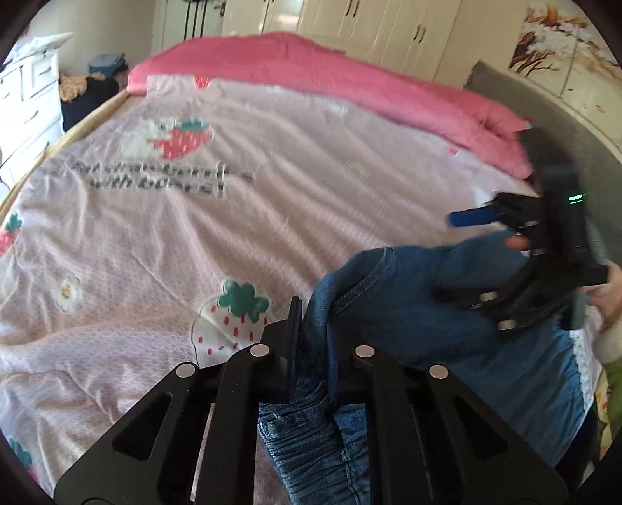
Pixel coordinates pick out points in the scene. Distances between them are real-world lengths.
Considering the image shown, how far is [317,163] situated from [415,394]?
0.921 ft

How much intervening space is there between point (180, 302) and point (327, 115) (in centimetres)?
41.3

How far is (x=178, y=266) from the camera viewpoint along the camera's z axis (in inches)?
6.28

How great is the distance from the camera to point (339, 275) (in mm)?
139

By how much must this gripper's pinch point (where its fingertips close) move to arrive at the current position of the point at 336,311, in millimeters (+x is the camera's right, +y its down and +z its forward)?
(15, 2, 1)

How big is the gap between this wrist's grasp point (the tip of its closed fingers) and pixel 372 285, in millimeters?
42

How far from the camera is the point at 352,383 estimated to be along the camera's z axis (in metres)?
0.067

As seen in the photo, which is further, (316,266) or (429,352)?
(316,266)

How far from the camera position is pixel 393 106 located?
1.589 feet

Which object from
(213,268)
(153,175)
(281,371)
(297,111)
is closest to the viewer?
(281,371)

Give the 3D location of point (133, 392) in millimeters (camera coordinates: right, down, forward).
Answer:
(-111, 90, 97)

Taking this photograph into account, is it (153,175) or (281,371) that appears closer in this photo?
(281,371)

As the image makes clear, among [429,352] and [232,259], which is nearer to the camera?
[429,352]

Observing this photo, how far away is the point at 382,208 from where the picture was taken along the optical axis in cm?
26.9

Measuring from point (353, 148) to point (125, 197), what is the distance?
1.054ft

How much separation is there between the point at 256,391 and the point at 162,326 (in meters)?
0.104

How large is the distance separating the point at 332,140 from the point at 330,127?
0.049 meters

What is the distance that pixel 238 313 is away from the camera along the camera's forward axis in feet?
0.491

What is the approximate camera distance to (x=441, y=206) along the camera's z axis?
1.022ft

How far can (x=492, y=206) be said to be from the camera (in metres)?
0.189

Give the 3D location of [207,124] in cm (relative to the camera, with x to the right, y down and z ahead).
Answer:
(-16.1, -19.4, 31.4)

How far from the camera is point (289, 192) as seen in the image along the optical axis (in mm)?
244

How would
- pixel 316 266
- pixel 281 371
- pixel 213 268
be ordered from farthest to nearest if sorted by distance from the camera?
1. pixel 316 266
2. pixel 213 268
3. pixel 281 371

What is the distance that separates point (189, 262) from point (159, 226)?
0.051 meters

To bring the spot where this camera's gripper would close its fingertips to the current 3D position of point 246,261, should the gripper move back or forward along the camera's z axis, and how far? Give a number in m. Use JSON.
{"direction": "forward", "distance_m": 0.048}

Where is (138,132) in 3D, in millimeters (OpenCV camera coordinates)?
(-272, -182, 272)

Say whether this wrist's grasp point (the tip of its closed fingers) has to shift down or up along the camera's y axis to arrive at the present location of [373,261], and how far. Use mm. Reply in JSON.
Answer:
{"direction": "up", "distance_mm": 26}
